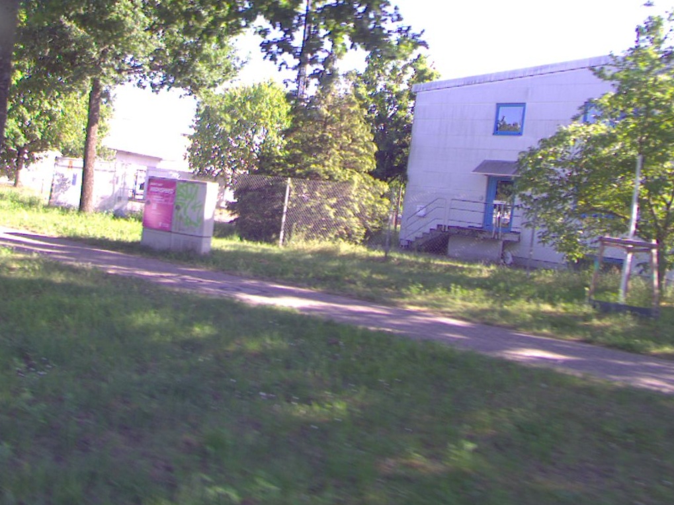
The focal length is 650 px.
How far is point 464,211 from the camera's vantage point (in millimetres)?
26748

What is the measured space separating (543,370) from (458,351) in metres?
0.80

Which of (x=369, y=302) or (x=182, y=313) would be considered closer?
(x=182, y=313)

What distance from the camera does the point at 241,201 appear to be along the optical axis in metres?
18.4

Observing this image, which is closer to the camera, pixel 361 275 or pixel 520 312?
pixel 520 312

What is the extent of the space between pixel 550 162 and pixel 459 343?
9.10 meters

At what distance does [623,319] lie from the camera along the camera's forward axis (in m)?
10.1

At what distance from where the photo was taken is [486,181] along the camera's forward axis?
26250 millimetres

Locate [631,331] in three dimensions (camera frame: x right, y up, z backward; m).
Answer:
(3.99, -1.02, -9.39)

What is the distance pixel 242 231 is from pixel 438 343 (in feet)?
41.4

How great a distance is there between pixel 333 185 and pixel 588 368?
11.5 meters

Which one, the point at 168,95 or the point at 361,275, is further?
the point at 361,275

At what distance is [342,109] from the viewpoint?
63.6 ft

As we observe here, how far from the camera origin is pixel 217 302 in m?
7.48

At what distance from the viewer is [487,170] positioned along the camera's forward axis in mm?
25370

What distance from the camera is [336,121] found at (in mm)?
19150

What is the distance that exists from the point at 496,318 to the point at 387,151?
858 inches

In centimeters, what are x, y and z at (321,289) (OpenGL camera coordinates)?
(-26, -54, -1008)

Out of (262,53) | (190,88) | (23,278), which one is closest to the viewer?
(262,53)

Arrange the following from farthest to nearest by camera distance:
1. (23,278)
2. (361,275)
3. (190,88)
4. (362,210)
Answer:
(362,210) > (190,88) > (361,275) > (23,278)

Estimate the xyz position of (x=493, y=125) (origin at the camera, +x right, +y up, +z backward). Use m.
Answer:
(6.08, 4.85, -26.10)

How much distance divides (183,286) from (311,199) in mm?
9023

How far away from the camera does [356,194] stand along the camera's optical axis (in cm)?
1787
